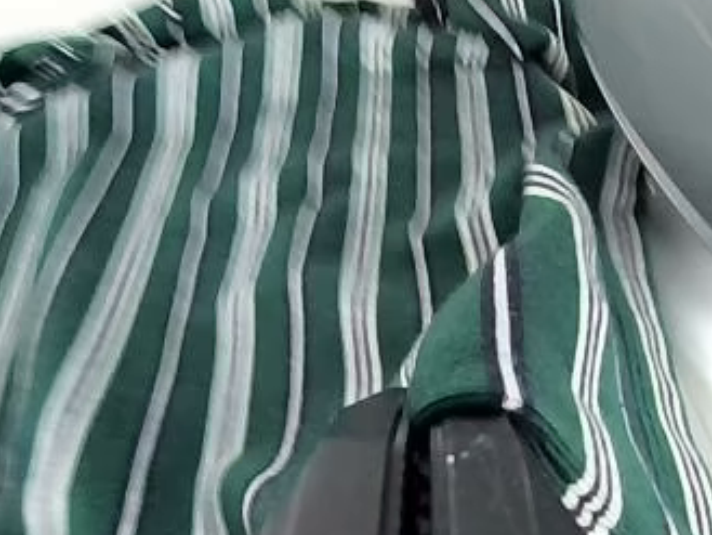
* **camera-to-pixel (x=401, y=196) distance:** 23.3 centimeters
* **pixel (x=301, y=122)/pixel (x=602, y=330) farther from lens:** pixel (x=301, y=122)
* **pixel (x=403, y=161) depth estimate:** 24.6 centimeters
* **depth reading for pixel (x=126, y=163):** 27.1 centimeters
